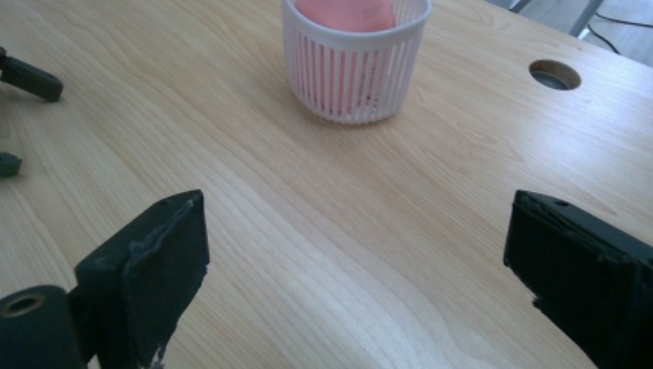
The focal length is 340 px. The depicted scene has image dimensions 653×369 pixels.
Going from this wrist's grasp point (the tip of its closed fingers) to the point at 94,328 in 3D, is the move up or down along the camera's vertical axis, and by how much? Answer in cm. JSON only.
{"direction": "down", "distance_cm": 1.9}

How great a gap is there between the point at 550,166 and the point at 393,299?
175 millimetres

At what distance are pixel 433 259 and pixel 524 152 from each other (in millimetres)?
132

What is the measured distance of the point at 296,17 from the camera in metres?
0.218

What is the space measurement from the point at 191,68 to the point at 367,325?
287 millimetres

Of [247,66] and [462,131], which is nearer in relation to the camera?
[462,131]

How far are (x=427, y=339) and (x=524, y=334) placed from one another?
58mm

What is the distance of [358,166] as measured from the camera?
264mm

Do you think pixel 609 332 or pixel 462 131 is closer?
pixel 609 332

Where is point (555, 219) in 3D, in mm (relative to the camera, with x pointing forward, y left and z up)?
(75, -52, -8)

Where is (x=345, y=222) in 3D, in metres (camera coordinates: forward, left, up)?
(0.236, -0.014, -0.027)

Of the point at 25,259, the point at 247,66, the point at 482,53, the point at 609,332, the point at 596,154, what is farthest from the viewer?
the point at 482,53

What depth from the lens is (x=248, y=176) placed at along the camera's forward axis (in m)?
0.257

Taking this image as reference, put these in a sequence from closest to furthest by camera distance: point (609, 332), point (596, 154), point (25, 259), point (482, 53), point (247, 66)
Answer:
point (609, 332) → point (25, 259) → point (596, 154) → point (247, 66) → point (482, 53)

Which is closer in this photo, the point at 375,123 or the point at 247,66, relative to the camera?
the point at 375,123

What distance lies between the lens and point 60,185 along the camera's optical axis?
0.250m

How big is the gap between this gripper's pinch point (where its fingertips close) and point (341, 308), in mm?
114

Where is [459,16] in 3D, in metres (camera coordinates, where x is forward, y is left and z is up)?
(0.399, -0.161, 0.202)

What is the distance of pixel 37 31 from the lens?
36.3 cm

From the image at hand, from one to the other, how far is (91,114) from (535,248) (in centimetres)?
34.2

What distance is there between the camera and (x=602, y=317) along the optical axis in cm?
6.4

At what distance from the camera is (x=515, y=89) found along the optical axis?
0.324 meters

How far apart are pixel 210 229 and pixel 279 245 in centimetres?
5.0

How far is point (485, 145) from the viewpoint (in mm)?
281

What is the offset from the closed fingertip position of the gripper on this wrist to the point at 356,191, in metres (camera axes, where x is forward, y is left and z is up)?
(0.139, -0.014, 0.001)

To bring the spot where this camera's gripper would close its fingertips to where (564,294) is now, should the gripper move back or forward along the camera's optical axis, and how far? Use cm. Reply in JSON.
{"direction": "back", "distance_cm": 4.0}

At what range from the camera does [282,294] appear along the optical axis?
0.207 m
